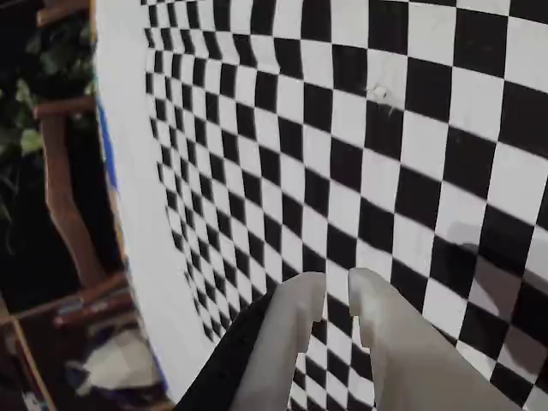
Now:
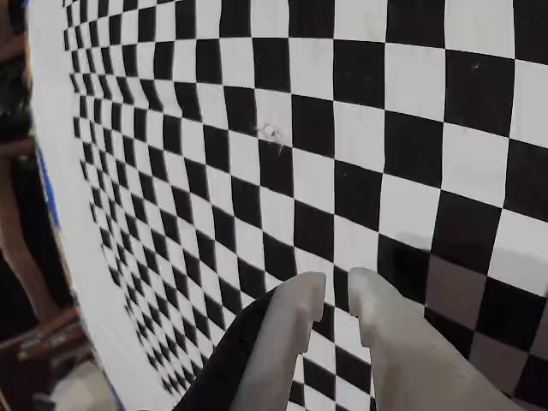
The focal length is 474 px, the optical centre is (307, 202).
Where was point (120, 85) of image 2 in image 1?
[206, 40]
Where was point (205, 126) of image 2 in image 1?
[306, 84]
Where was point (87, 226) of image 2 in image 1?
[151, 186]
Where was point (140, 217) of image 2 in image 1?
[217, 178]
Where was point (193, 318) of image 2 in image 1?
[265, 288]
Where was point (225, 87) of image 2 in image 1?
[334, 46]
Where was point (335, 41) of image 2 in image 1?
[458, 9]
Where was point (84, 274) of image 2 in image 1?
[140, 237]
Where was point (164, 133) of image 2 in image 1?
[257, 89]
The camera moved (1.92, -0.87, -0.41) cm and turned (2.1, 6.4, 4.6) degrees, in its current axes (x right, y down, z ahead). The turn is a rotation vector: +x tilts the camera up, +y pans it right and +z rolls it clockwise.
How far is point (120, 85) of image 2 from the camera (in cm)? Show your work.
In image 1: (206, 40)
Lens distortion: too large to triangulate
Depth ≈ 26.7 cm
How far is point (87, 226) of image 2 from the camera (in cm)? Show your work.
In image 1: (151, 186)
Lens distortion: too large to triangulate
Depth ≈ 42.5 cm
